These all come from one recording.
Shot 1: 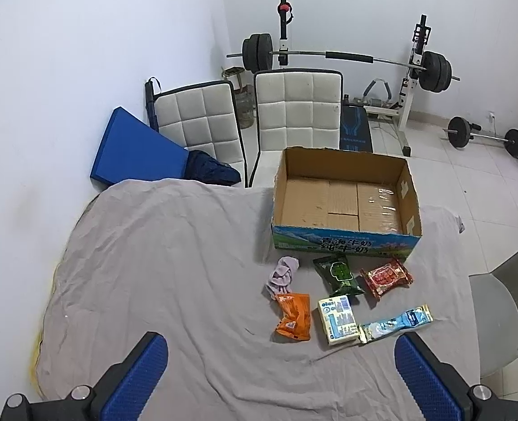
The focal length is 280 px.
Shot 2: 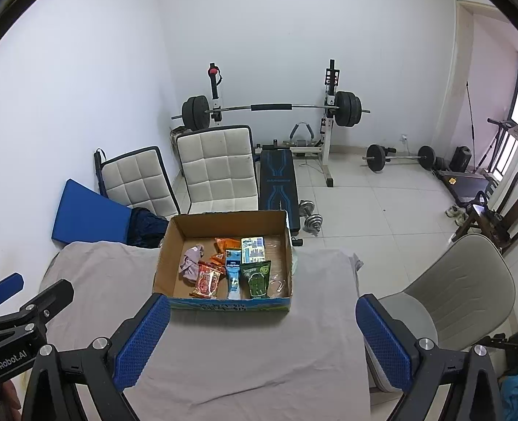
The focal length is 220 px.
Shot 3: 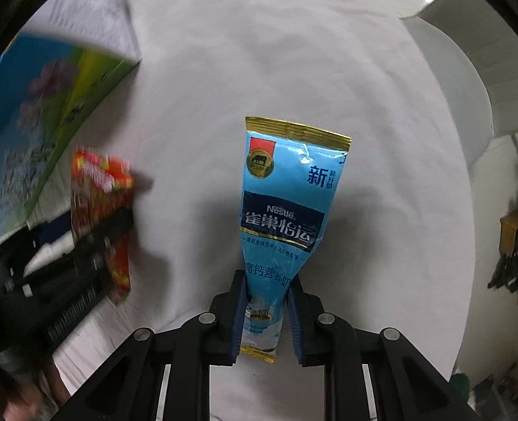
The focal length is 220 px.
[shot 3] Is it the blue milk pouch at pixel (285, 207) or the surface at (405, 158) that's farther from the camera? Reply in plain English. Farther: the surface at (405, 158)
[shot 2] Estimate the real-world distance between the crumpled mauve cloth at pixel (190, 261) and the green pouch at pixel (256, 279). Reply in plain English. I get 19.3 centimetres.
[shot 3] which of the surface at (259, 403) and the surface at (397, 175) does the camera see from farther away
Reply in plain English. The surface at (259, 403), I'd say.
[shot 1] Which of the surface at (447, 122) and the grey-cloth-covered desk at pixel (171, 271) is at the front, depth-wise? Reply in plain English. That would be the grey-cloth-covered desk at pixel (171, 271).
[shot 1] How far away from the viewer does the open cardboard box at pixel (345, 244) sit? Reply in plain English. Roughly 57.5 centimetres from the viewpoint.
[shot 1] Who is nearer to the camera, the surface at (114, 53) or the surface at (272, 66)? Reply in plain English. The surface at (114, 53) is closer.
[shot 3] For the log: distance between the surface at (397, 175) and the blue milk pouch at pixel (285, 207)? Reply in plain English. Around 9.5 centimetres.
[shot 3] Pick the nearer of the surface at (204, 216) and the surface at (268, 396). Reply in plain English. Should be the surface at (204, 216).
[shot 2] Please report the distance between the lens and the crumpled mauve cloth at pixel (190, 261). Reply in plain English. I'd estimate 58.1 centimetres.
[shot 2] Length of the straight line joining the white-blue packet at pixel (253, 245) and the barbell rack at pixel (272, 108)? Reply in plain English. It comes to 145.2 centimetres.
